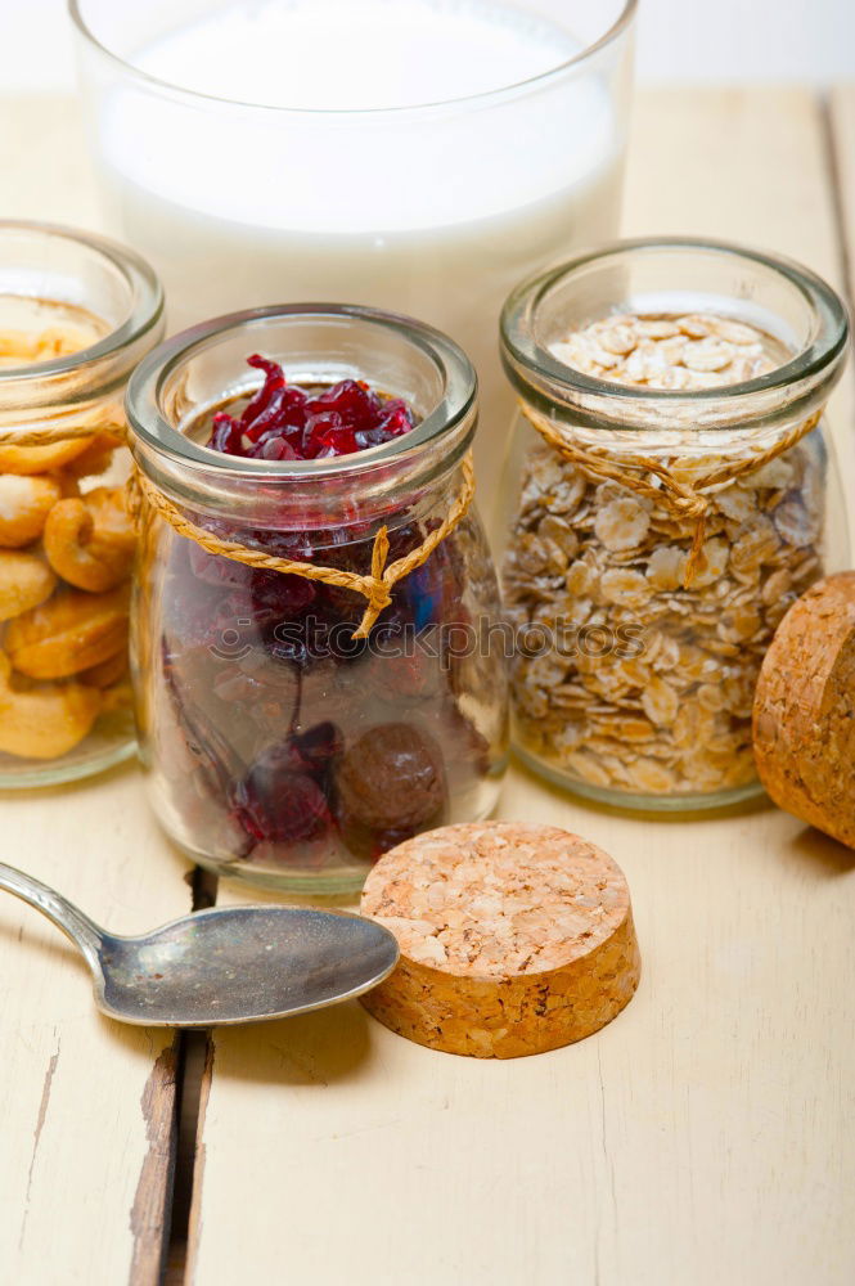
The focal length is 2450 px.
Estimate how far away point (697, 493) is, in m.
0.384
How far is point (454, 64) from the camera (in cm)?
44.3
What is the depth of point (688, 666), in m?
0.400
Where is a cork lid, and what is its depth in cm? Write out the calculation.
Pixel: (503, 938)
Edge pixels: (361, 909), (637, 948)
Apparent span = √((637 - 361)² + (948 - 909)²) = 279 px
Real span ≈ 4.2 cm
Distance from the camera = focal length · real span / apparent span = 2450 · 4.2 / 279 = 36.9 cm
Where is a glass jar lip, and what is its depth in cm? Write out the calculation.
Pixel: (295, 471)
Edge pixels: (125, 401), (477, 383)
Apparent span = √((477 - 125)² + (401 - 383)²) = 352 px
Real span ≈ 5.5 cm
Distance from the camera = focal length · real span / apparent span = 2450 · 5.5 / 352 = 38.3 cm
